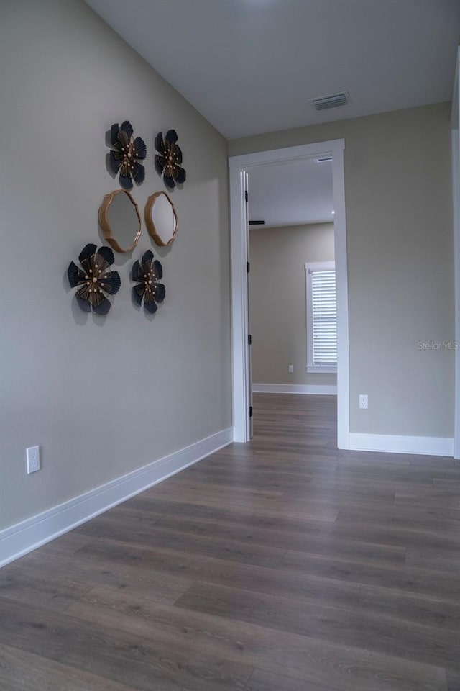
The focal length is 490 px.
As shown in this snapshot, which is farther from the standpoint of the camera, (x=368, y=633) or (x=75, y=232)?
(x=75, y=232)

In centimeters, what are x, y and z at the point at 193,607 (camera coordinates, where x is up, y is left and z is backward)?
(-94, 13, -177)

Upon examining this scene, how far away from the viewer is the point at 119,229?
2.92 metres

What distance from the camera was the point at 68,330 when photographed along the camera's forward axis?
2533 mm

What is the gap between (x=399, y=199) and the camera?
13.4ft

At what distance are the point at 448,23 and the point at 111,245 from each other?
2.42 metres

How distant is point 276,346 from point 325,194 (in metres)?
2.84

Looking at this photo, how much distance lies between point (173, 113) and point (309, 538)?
307 cm

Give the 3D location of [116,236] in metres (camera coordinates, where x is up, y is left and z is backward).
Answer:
(0.64, 0.67, -2.89)

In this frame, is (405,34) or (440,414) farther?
(440,414)

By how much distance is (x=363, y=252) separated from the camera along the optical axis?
4191 mm

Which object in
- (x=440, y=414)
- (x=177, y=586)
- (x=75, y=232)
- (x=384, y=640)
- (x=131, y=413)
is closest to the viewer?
(x=384, y=640)

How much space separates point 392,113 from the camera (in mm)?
4090

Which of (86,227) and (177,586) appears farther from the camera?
(86,227)

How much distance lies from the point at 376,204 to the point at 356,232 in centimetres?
27

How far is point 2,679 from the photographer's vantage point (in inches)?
54.9

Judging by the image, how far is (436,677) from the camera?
1376 millimetres

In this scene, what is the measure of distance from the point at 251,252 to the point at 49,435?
21.4 ft

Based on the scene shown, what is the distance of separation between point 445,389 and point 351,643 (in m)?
2.81

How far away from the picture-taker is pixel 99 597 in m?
1.84

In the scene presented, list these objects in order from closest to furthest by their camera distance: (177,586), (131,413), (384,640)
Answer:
(384,640) → (177,586) → (131,413)

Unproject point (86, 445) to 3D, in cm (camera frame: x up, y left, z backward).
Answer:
(-54, 78, -267)

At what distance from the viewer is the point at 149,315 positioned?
3273 mm
